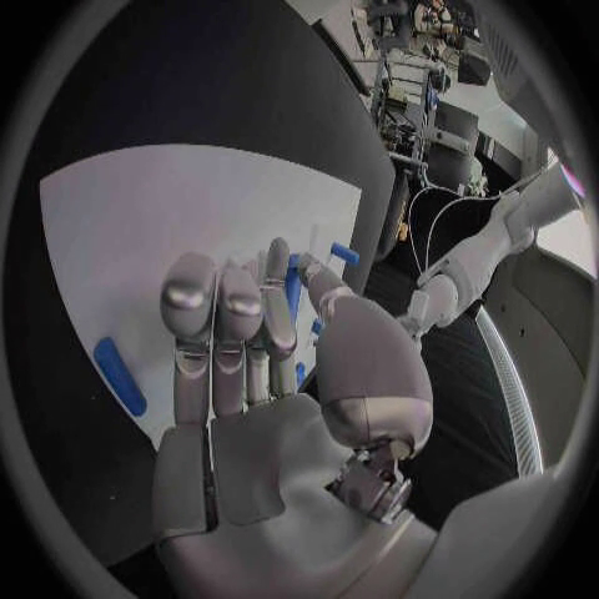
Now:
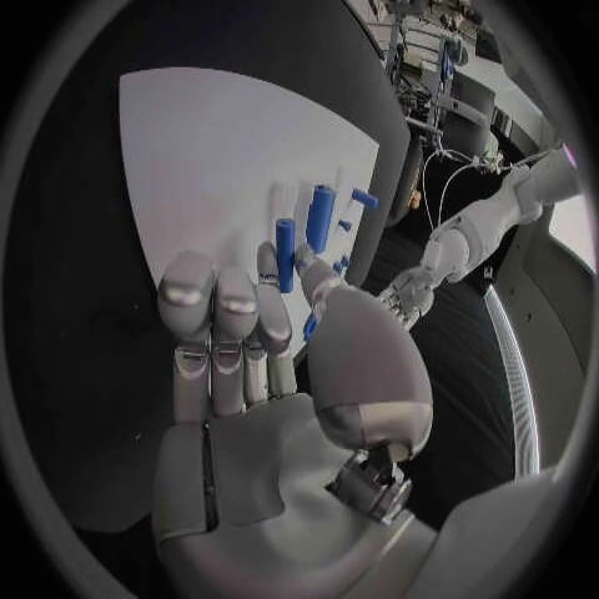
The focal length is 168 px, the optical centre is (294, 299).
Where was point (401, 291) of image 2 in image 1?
hidden
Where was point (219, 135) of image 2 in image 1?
[155, 225]
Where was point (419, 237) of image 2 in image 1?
[408, 268]
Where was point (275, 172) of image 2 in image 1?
[231, 252]
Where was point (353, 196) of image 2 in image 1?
[333, 251]
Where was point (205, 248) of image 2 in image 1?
[157, 345]
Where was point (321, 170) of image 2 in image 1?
[292, 234]
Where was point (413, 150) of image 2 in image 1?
[399, 184]
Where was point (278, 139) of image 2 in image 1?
[233, 212]
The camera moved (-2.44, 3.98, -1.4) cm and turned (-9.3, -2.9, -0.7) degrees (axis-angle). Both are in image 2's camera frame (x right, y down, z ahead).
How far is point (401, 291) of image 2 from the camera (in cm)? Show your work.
Same point in image 1: hidden, so can't triangulate
Depth by eye: about 34.2 cm
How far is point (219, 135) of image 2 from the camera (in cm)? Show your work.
Same point in image 1: (155, 225)
Lens distortion: too large to triangulate
Depth by eye: about 8.2 cm
